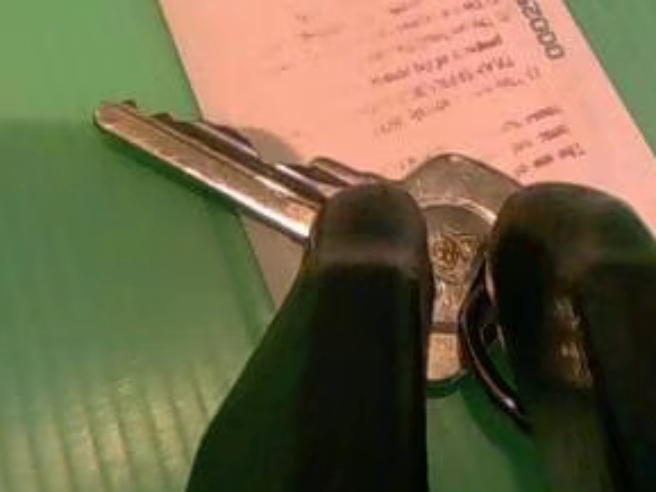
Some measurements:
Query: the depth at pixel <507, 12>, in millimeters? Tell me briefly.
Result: Roughly 128 mm from the viewpoint.
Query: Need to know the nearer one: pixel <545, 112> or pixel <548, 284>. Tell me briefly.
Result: Pixel <548, 284>, I think.
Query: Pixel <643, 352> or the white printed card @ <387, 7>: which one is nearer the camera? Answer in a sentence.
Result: Pixel <643, 352> is nearer the lens.
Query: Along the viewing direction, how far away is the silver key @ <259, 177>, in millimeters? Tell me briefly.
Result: 116 mm, roughly.
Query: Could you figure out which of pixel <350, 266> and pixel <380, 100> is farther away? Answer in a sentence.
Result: The more distant is pixel <380, 100>.
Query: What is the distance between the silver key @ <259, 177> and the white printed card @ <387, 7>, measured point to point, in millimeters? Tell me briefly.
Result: About 32 mm, straight-line.
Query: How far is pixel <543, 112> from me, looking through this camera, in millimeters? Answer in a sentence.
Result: It's roughly 123 mm from the lens.
